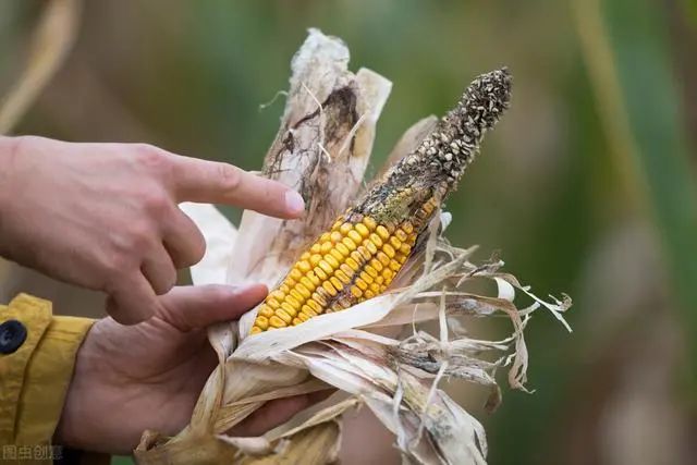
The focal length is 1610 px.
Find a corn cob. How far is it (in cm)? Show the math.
Location: (386, 217)
Edges: (257, 332), (510, 77)
Size in the image = sqrt((510 - 257)^2 + (332 - 77)^2) = 359 px
Physical size ≈ 18.5 cm
Depth = focal length * physical size / size in the image = 1610 * 18.5 / 359 = 83.0 cm
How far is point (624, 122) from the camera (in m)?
1.063
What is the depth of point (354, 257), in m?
0.825
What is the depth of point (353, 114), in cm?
88.1
